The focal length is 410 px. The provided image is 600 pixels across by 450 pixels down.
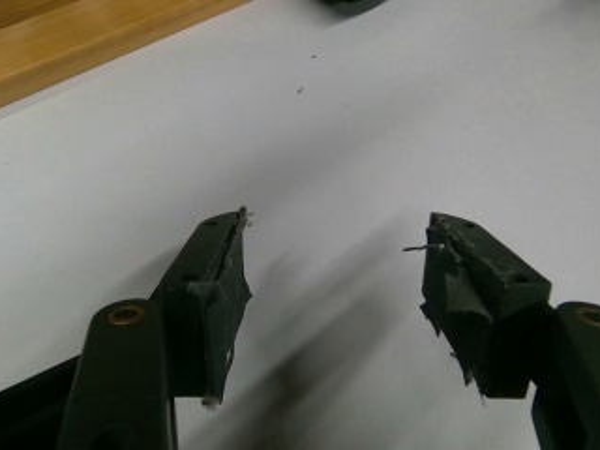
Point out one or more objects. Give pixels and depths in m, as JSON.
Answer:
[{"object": "rack", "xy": [17, 57], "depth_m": 0.129}]

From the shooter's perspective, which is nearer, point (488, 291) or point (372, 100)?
point (488, 291)

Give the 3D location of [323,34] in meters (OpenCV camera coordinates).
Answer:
(0.010, -0.077, 0.164)

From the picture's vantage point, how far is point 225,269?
79 mm

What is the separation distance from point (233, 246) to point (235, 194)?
48 mm

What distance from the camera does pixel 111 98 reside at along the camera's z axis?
0.140 metres

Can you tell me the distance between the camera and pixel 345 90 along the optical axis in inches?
6.05

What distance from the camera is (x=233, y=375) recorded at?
0.109 meters

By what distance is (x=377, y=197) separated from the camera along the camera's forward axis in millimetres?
137

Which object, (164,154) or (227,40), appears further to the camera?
(227,40)

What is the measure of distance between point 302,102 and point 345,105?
0.016m

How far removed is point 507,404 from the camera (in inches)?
4.50

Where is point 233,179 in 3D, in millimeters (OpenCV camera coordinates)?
(-22, -15, 133)

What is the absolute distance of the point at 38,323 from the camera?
10.9cm

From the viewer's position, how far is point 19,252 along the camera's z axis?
0.115m

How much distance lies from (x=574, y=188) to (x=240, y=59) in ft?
0.438

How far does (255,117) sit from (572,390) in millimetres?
119

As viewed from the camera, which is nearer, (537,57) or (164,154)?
(164,154)
